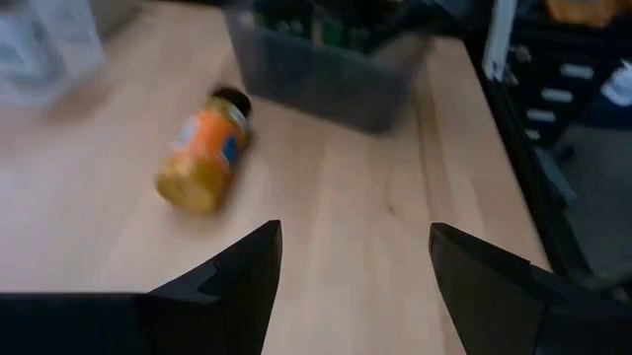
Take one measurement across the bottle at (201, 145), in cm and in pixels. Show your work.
Real size: about 4.8 cm
Edge pixels: (180, 134), (235, 162)
Size in pixels = sqrt((235 - 180)^2 + (162 - 134)^2) = 62 px
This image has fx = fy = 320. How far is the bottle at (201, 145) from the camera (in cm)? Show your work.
Depth = focal length * real size / size in pixels = 320 * 4.8 / 62 = 24.8 cm
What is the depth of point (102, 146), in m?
0.297
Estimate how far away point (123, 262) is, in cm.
22.6
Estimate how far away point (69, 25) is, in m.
0.341
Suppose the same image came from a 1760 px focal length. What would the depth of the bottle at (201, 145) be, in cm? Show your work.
Depth = focal length * real size / size in pixels = 1760 * 4.8 / 62 = 136.3 cm
